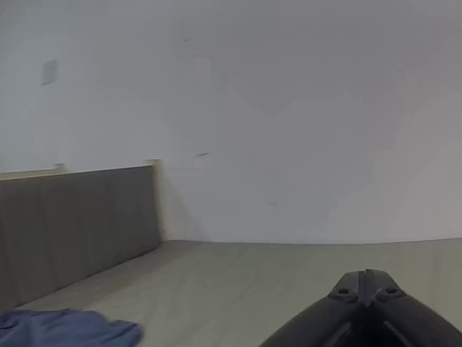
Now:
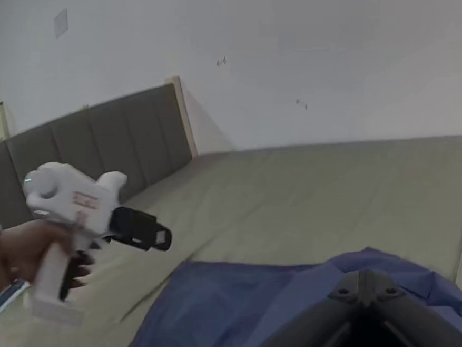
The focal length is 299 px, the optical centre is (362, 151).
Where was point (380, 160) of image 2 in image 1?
[349, 262]
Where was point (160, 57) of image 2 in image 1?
[144, 138]
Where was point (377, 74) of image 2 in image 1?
[348, 184]
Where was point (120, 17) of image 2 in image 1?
[111, 87]
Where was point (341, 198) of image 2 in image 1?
[316, 295]
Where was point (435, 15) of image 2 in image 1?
[403, 132]
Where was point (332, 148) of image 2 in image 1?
[303, 249]
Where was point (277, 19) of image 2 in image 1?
[261, 124]
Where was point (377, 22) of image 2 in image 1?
[351, 137]
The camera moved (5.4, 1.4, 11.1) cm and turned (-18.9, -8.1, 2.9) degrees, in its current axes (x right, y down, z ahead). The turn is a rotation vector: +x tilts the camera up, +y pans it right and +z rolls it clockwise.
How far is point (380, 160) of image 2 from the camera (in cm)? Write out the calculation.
Match in image 1: (349, 262)
Lens distortion: too large to triangulate
Depth ≈ 91.0 cm
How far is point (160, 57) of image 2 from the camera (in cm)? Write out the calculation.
Match in image 1: (144, 138)
Lens distortion: too large to triangulate
Depth ≈ 118.1 cm
